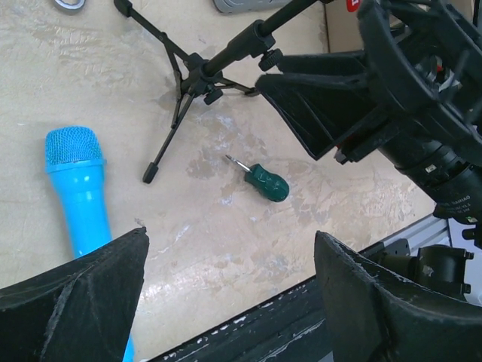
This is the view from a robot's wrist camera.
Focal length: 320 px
The gap from the gripper tips to the glossy blue plastic microphone @ column 76, row 162 is around 18.2 cm.
The separation between the fingertips and the stand @ column 205, row 82 measures 22.1 cm.
